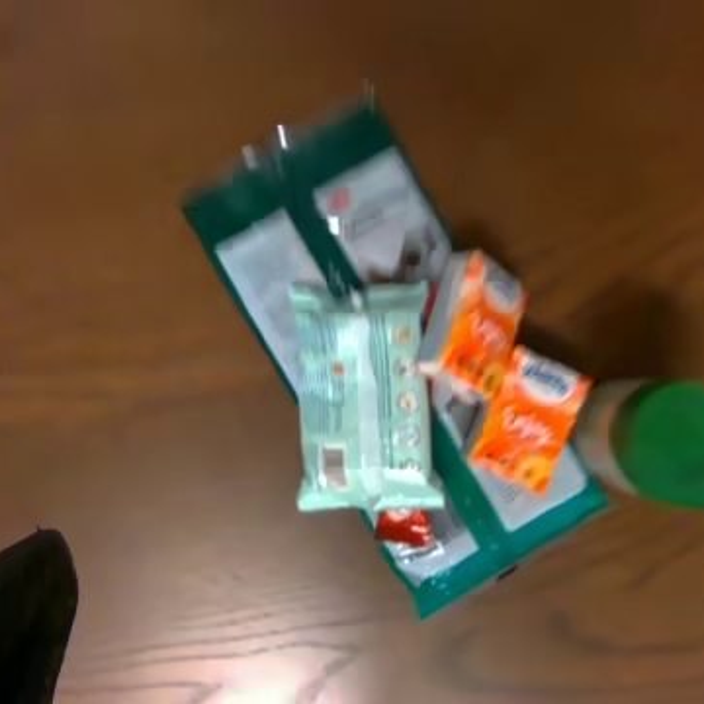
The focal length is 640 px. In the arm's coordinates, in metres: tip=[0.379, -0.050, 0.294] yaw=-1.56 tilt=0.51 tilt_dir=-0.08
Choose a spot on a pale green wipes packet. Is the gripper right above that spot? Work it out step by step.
Pale green wipes packet: at (360, 384)
Going straight down, the gripper lands at: (361, 450)
Offset right in the picture ≈ -0.001 m
Offset up in the picture ≈ 0.037 m
Picture right, in the arm's axes = (cos(yaw), sin(yaw)) = (cos(-1.56), sin(-1.56)) = (0.011, -1.000)
Picture up, in the arm's axes = (-sin(yaw), cos(yaw)) = (1.000, 0.011)
Move = offset right * picture right + offset up * picture up = -0.001 * (0.011, -1.000) + 0.037 * (1.000, 0.011) = (0.037, 0.001) m
New position = tip + move = (0.379, -0.050) + (0.037, 0.001) = (0.416, -0.049) m
Length of the move = sqrt(0.037^2 + 0.001^2) = 0.037 m
Lined up (within 0.02 m)? 0.037 >= 0.02, so no
